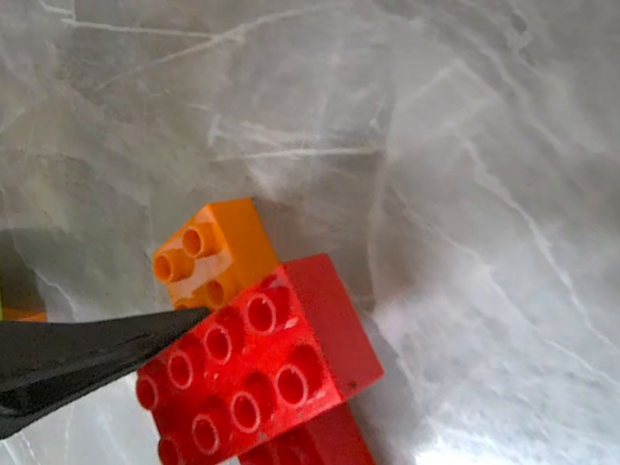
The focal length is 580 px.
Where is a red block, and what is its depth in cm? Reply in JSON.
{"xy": [277, 360], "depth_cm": 13.8}
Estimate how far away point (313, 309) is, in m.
0.139
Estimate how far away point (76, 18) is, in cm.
23.2
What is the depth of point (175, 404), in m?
0.153
